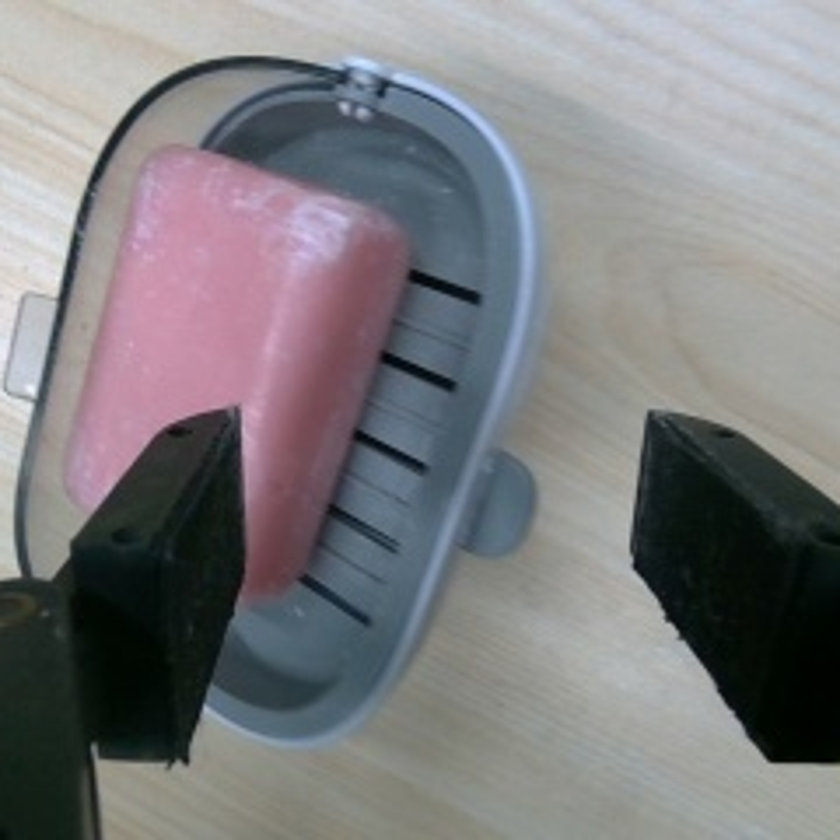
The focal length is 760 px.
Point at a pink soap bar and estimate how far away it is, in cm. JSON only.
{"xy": [260, 271], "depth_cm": 13.9}
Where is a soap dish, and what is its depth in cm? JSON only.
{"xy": [348, 127], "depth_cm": 15.6}
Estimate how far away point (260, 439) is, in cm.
14.3
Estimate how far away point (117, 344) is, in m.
0.15
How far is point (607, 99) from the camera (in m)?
0.17
